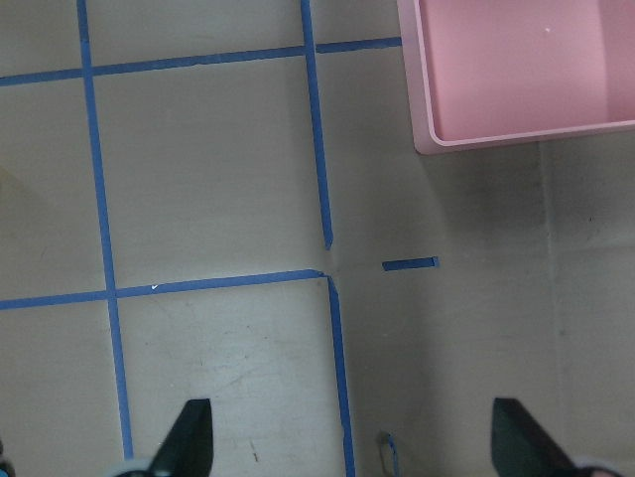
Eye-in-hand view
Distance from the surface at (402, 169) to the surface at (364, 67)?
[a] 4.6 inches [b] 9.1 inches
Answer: a
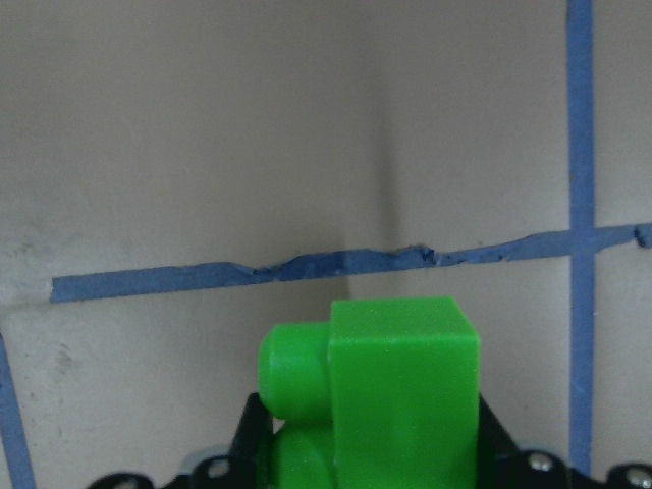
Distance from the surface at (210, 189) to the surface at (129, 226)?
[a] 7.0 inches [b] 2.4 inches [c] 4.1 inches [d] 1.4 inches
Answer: d
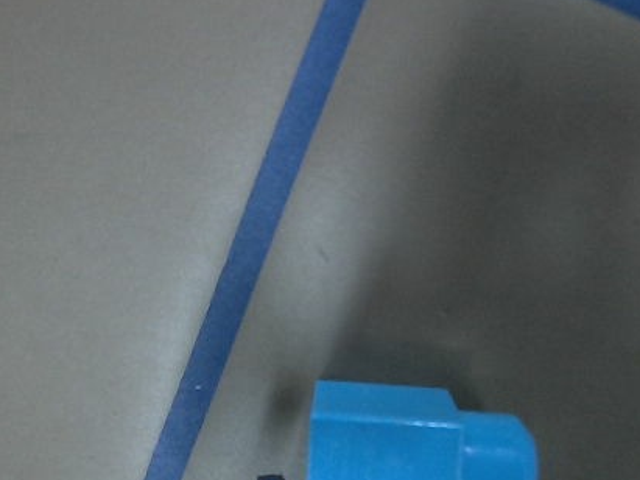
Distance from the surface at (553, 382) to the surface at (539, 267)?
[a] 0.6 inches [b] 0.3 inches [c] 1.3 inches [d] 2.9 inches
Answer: c
